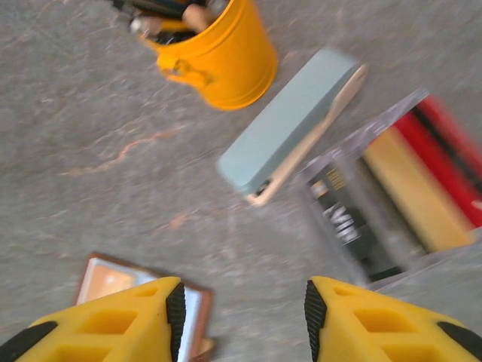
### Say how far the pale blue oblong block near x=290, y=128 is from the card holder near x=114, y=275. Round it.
9 inches.

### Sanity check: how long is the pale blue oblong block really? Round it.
6 inches.

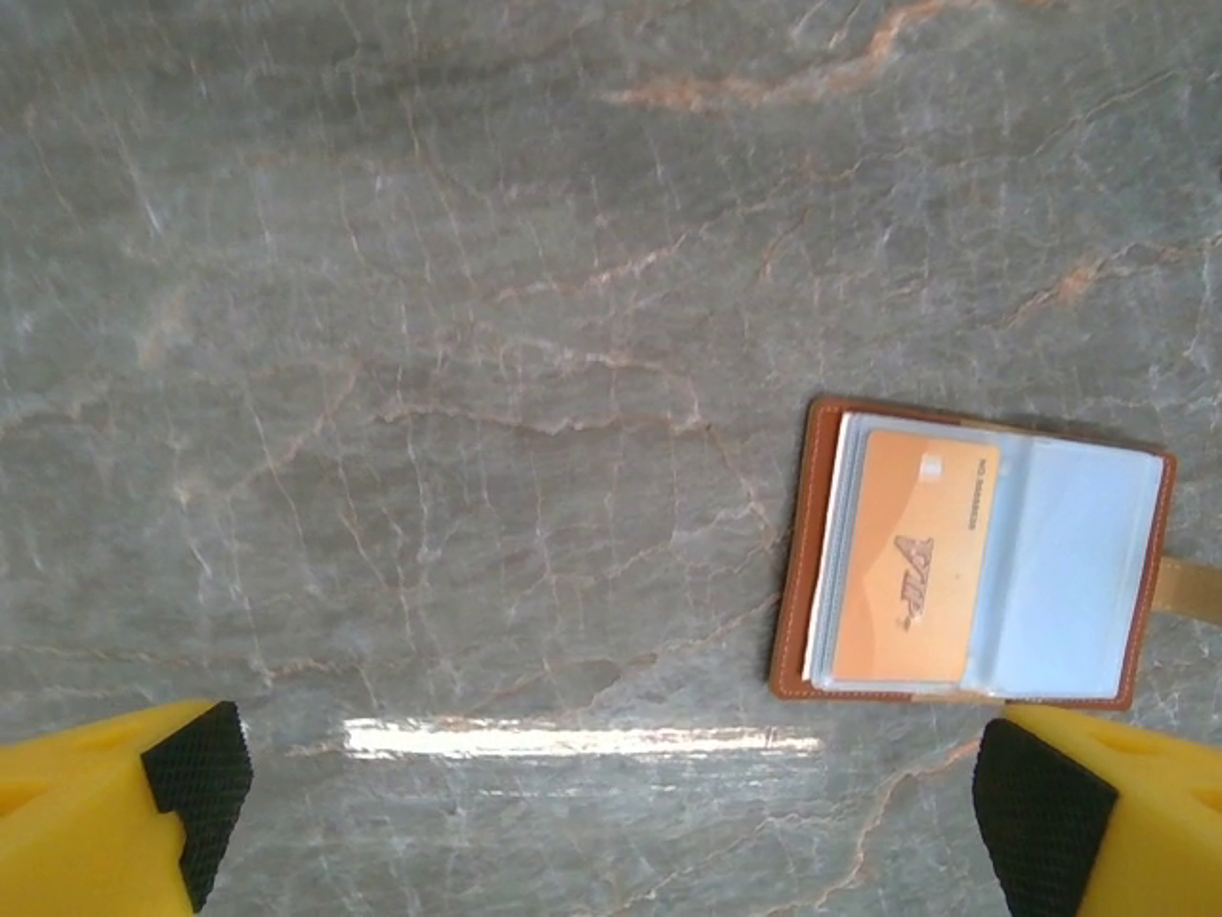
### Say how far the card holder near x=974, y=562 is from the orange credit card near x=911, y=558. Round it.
1 inch.

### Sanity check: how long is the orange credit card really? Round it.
3 inches.

